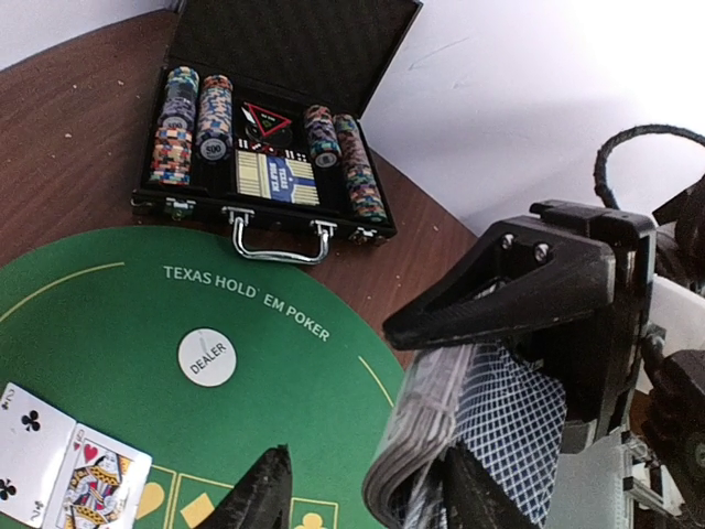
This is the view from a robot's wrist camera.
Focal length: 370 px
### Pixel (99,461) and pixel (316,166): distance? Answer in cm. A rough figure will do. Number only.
39

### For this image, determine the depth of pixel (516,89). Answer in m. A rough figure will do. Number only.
0.48

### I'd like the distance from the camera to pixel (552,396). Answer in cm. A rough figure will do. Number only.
13

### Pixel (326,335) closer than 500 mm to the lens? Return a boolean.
True

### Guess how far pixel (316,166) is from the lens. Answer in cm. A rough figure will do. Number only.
45

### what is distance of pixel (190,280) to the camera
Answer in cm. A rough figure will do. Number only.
30

